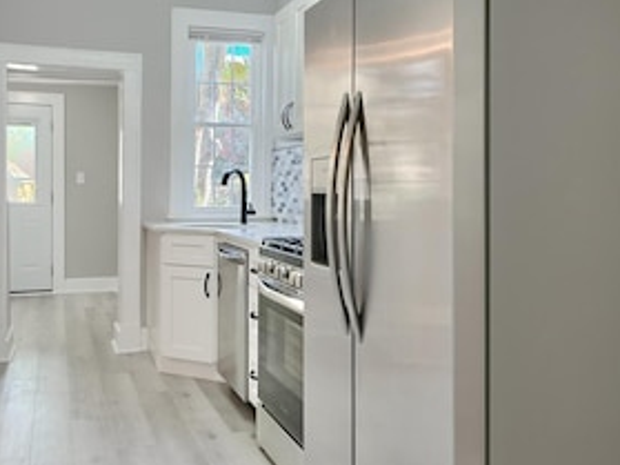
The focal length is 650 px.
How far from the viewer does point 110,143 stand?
6.82 m

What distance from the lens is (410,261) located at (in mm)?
1633

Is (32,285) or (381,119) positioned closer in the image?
(381,119)

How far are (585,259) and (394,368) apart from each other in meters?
0.54

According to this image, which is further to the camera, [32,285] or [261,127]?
[32,285]

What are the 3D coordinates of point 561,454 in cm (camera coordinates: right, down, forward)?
(57, 50, 157)

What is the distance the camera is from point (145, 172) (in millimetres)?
4560

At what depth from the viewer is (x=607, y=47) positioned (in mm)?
1548

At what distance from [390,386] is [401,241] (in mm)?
394

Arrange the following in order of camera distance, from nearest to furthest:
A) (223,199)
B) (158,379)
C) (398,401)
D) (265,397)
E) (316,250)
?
(398,401) → (316,250) → (265,397) → (158,379) → (223,199)

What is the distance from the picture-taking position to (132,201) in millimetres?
4517

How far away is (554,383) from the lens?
5.10 feet

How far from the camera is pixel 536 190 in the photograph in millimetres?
1492

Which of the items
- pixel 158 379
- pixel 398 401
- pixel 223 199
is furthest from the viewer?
pixel 223 199

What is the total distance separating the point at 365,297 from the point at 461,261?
441 millimetres

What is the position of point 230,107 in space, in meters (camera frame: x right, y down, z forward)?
(-0.61, -0.95, 4.78)

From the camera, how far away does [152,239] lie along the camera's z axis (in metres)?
4.47

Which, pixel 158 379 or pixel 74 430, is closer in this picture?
pixel 74 430

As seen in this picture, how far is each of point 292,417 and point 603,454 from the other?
1.30 metres

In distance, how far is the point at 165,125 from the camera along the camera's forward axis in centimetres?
460

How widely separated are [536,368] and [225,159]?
356 cm

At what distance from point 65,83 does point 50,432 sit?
172 inches

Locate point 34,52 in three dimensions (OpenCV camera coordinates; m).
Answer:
(-1.89, -1.24, 4.24)
